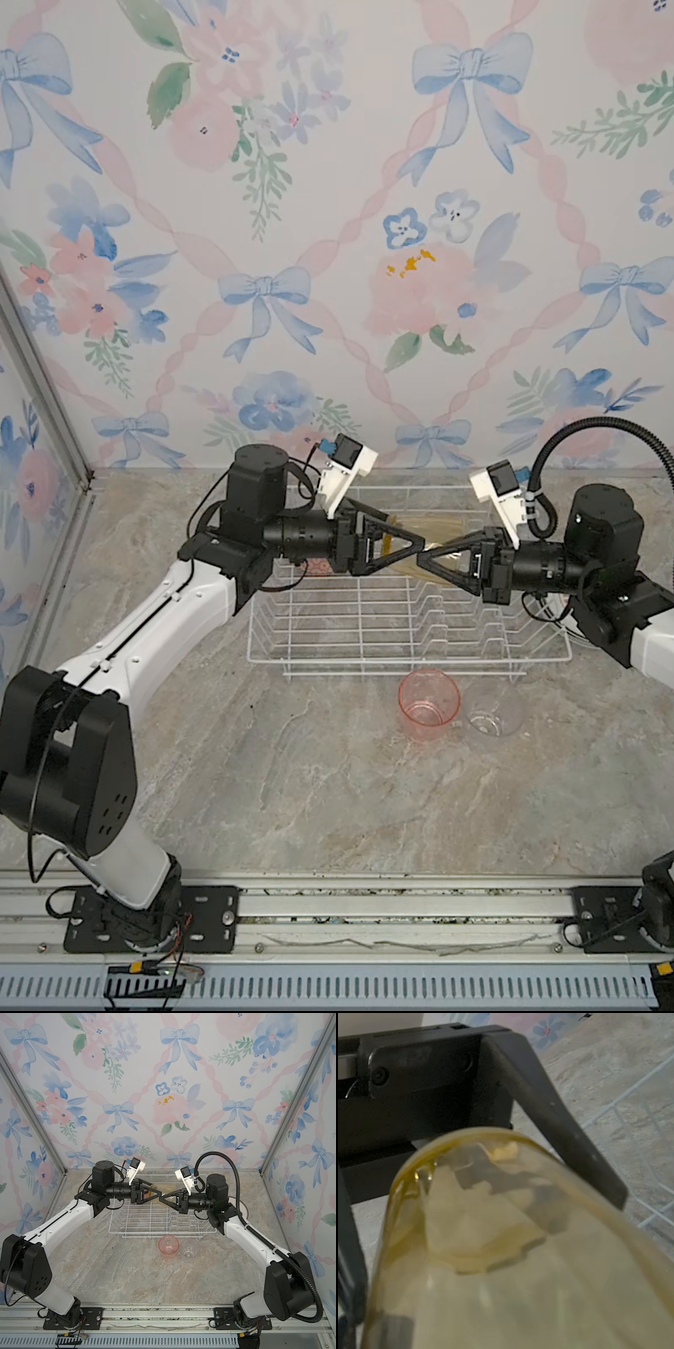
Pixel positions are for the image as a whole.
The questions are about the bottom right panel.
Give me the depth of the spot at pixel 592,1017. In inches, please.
approx. 28.5 in
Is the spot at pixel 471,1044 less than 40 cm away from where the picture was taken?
yes
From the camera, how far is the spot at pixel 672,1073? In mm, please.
approx. 565 mm
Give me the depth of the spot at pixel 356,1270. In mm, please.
approx. 78 mm
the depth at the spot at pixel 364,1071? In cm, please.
approx. 13.1 cm
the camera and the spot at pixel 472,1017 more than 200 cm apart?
no
